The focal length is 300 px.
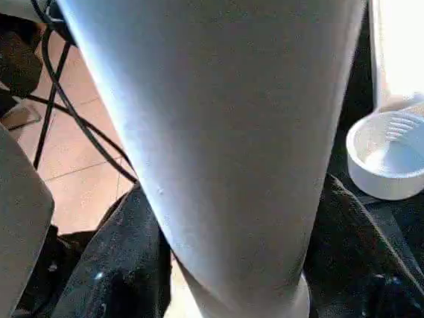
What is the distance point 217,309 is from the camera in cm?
8.8

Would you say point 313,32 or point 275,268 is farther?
point 275,268

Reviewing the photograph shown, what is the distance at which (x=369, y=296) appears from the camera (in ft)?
0.199

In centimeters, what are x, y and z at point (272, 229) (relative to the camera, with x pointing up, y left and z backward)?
(-1.5, -1.3, -6.3)

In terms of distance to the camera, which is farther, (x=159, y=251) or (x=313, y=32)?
(x=159, y=251)

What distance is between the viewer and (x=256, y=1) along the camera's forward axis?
3.5cm

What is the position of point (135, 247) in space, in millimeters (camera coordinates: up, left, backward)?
(-19, 17, -65)

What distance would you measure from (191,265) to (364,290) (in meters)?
0.039

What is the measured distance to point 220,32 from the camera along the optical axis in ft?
0.119

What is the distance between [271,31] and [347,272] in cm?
5.6

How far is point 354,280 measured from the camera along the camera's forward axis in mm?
64

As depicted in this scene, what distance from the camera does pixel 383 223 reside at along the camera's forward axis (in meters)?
0.206

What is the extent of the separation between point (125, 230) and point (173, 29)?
0.049 meters

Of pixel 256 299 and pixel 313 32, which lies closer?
pixel 313 32

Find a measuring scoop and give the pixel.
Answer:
(394, 155)

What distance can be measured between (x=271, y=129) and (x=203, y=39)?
0.68 inches

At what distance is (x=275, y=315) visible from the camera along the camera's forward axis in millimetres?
96

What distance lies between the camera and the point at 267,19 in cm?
3.6
